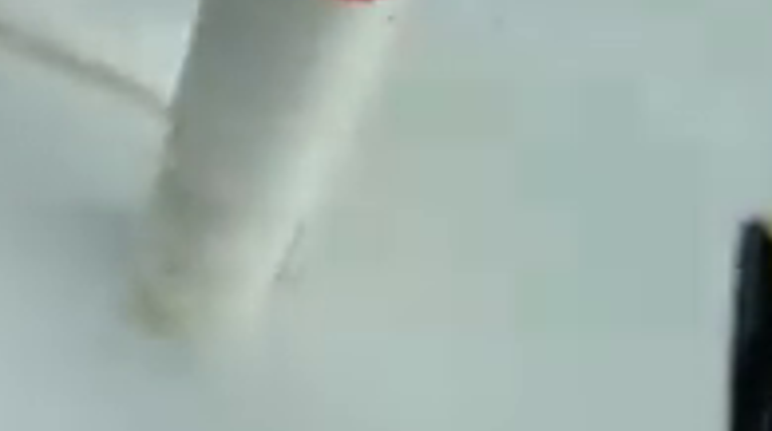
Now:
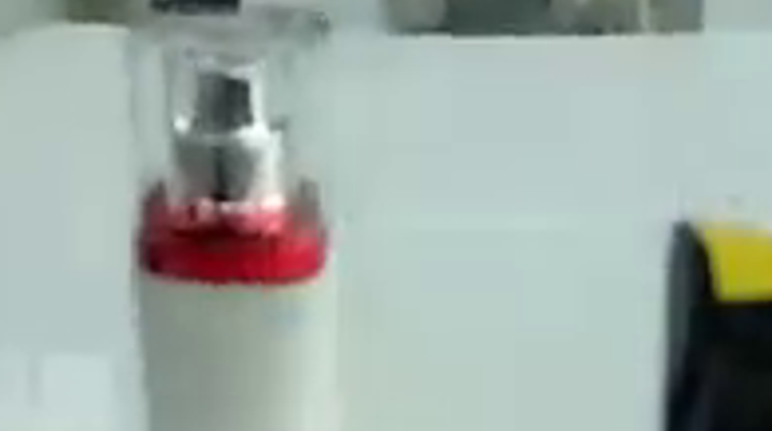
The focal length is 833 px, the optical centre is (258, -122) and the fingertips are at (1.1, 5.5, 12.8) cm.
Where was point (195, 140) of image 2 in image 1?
out of view
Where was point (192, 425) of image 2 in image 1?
[215, 89]
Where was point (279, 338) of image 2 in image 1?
[324, 40]
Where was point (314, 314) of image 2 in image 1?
[365, 32]
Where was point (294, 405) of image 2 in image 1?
[309, 110]
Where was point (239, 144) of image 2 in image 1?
out of view
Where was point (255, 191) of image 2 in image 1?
out of view
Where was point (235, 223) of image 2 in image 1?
out of view
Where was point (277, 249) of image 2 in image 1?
out of view
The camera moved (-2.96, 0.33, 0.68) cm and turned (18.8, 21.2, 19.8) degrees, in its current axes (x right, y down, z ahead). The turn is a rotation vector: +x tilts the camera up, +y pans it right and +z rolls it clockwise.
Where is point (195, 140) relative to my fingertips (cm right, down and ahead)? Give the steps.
Same point in image 1: out of view, so can't triangulate
Depth by eye ≈ 15.0 cm
Right of the camera ≈ -1.2 cm
Down from the camera ≈ 4.9 cm
Offset = (right, down, depth) - fingertips = (-1.2, 4.9, 15.0) - (1.1, 5.5, 12.8) = (-2.3, -0.6, 2.2) cm
If I closed now, would that point be between the fingertips? no
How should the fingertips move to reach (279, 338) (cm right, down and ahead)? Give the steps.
Same point in image 1: (324, 40)
Lens distortion: noticeable, but triangulation still works here
Corrected for the turn = (324, 40) rotated by (-18.8, -21.2, -19.8) degrees = (115, 381)
Parallax in x = 115 - 279 = -164 px
Pixels from centre = 115 - 258 = -143 px
Depth = (focal length * move right - pixels from centre * move ahead) / parallax = (833 * (-2.96) - (-143) * 0.68) / (-164) = (-2465.68 - (-97.24)) / (-164) = -2368.44 / (-164) = 14.4 cm
Right of the camera ≈ 0.4 cm
Down from the camera ≈ 8.9 cm
Offset = (right, down, depth) - fingertips = (0.4, 8.9, 14.4) - (1.1, 5.5, 12.8) = (-0.7, 3.4, 1.6) cm
If I closed now, would that point be between the fingertips? no
